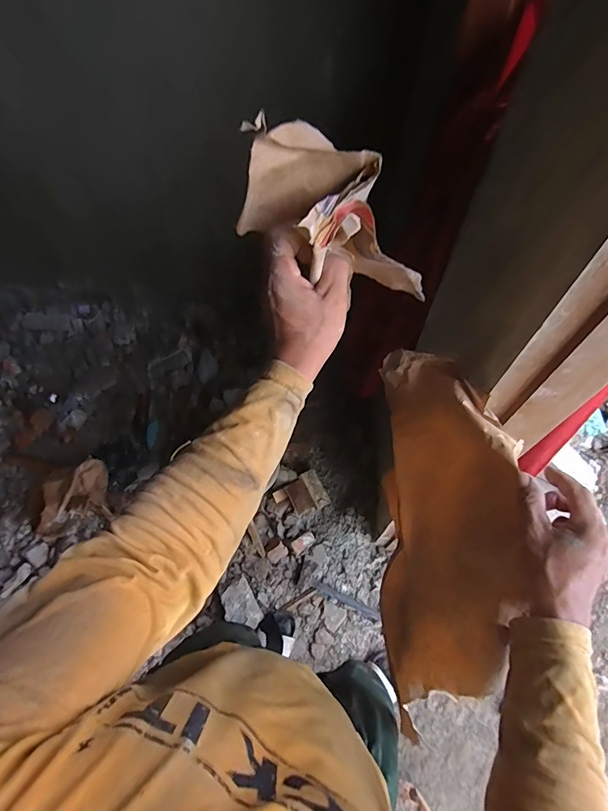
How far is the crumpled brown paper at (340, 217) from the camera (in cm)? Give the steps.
Edges: (242, 124), (424, 300)
True size ≈ 21.1 cm
Apparent size = √((424 - 242)² + (300 - 124)²) = 253 px
Focal length ≈ 420 px
Distance = focal length · true size / apparent size = 420 · 21.1 / 253 = 35.0 cm
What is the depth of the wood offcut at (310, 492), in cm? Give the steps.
Edges: (301, 473), (321, 509)
True size ≈ 13.3 cm
Apparent size = √((321 - 301)² + (509 - 473)²) = 41 px
Distance = focal length · true size / apparent size = 420 · 13.3 / 41 = 136.2 cm
